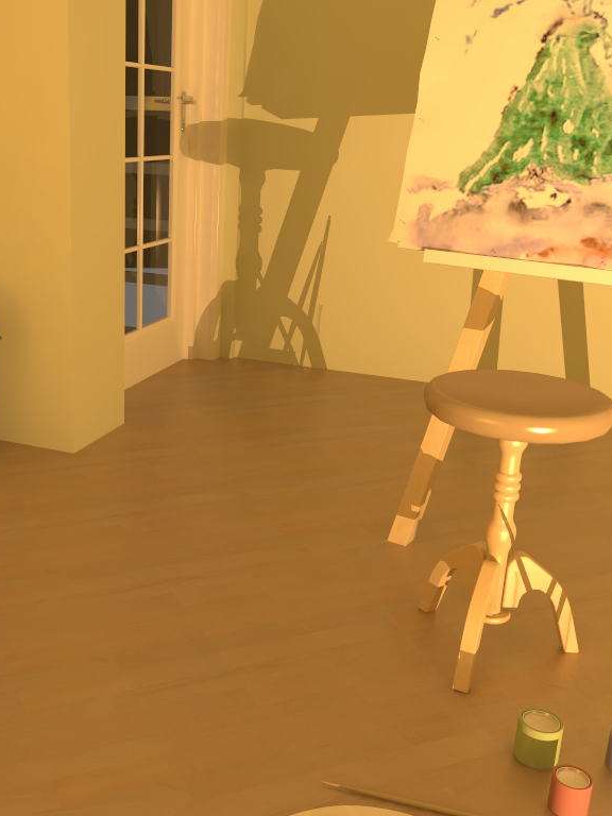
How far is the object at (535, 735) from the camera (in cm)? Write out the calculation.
Opposite edges: (538, 708), (538, 768)
Actual size ≈ 10.2 cm
Size in the image = 768 − 708 = 60 px
Focal length ≈ 940 px
Depth = focal length × actual size / size in the image = 940 × 10.2 / 60 = 159.8 cm
